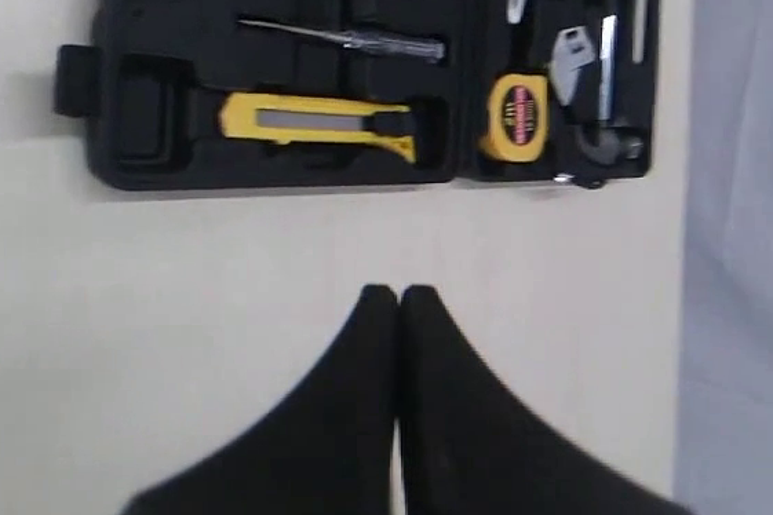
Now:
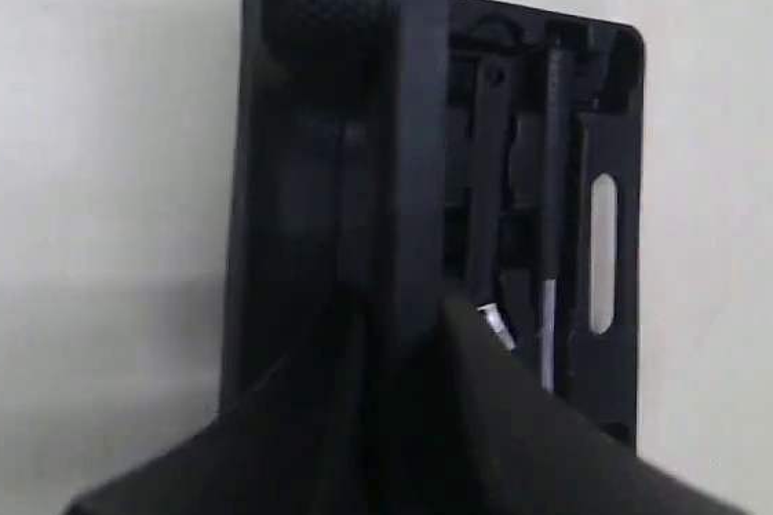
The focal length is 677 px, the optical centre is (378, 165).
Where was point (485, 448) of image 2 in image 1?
on the gripper
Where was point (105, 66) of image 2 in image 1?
out of view
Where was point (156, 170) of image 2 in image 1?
out of view
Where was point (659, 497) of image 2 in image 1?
on the gripper
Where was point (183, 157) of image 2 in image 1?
out of view
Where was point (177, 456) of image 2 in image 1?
on the gripper
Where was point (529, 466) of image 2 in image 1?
on the gripper
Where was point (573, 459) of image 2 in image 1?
on the gripper
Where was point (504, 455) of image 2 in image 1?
on the gripper
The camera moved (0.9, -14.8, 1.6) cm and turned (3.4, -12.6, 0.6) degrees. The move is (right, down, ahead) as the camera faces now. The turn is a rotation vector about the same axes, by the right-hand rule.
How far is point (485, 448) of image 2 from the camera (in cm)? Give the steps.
In image 1: it moves with the camera, so can't triangulate
Depth by eye: about 6.9 cm
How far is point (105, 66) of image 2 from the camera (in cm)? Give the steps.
In image 1: out of view, so can't triangulate
Depth by eye: about 29.3 cm
